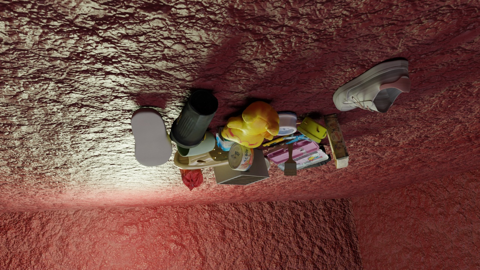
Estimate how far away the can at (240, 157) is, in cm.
105.8
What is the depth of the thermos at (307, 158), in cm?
142.9
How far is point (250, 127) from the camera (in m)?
0.917
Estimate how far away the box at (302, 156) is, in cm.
134.2
